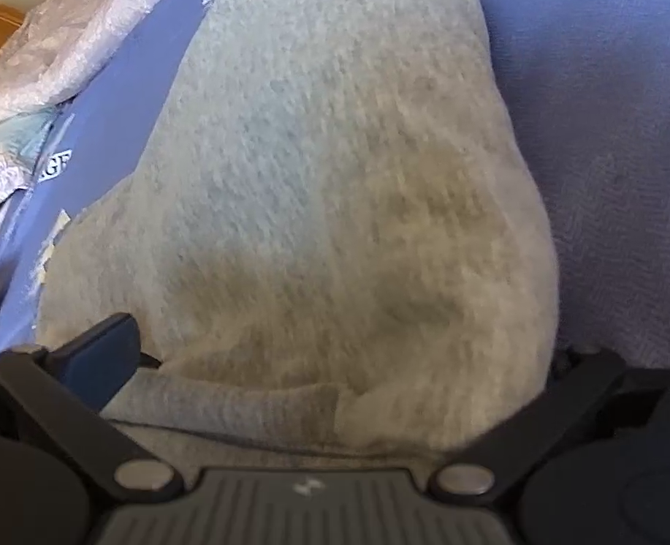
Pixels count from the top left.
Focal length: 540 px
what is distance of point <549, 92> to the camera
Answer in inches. Roughly 6.5 inches.
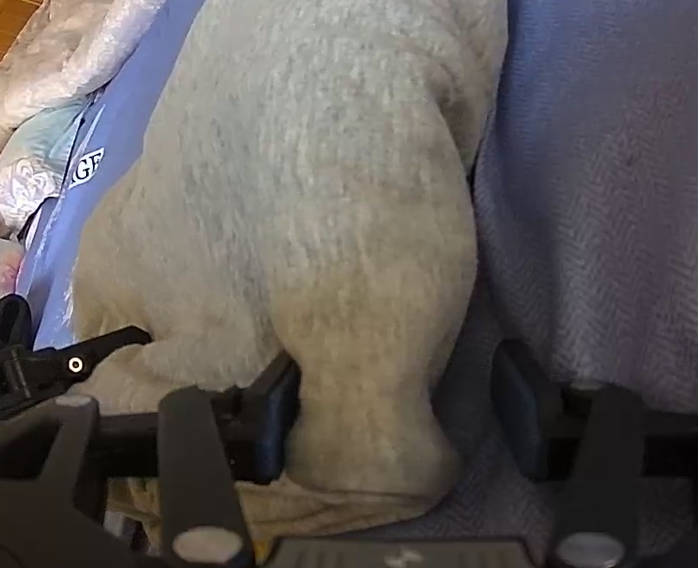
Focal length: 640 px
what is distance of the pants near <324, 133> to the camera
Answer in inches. Roughly 5.2 inches.
